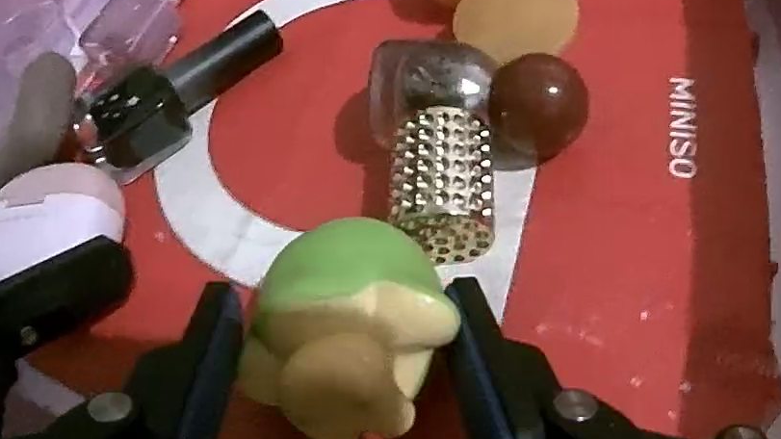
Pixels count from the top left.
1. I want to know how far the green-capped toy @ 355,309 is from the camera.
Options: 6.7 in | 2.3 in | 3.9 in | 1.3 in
3.9 in
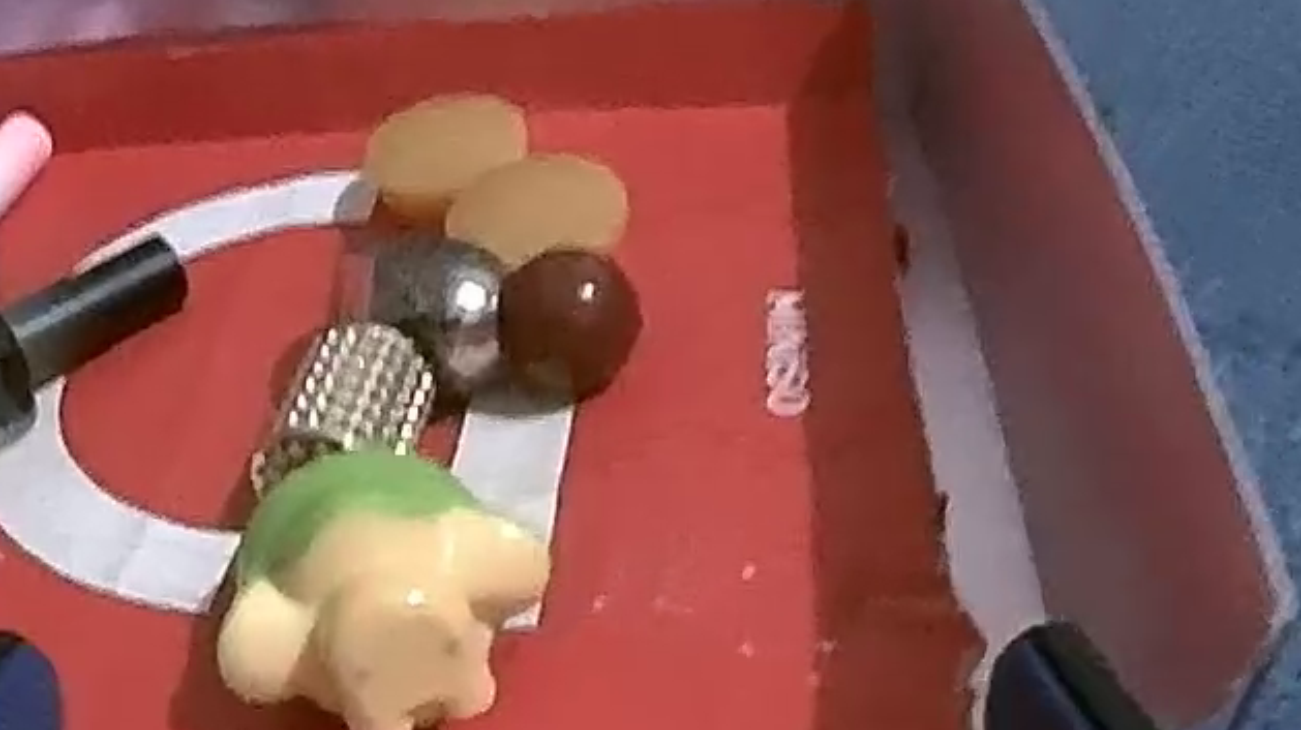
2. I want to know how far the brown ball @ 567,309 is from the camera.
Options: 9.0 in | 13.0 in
9.0 in
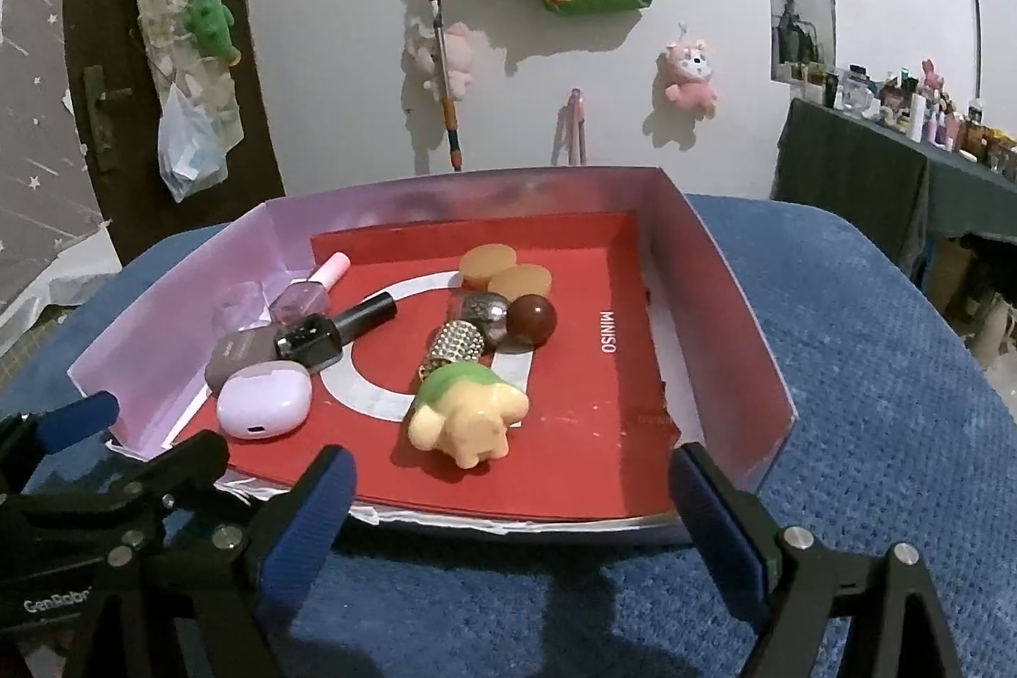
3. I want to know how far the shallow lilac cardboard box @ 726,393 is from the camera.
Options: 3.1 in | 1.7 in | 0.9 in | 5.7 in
5.7 in
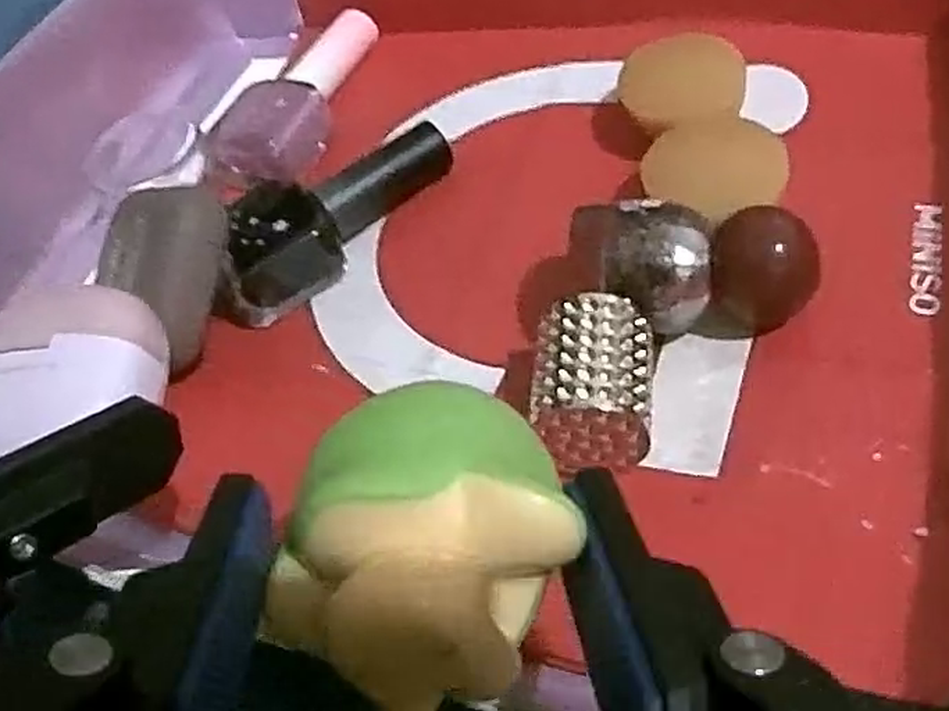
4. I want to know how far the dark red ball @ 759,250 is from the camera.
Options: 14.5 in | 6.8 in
6.8 in
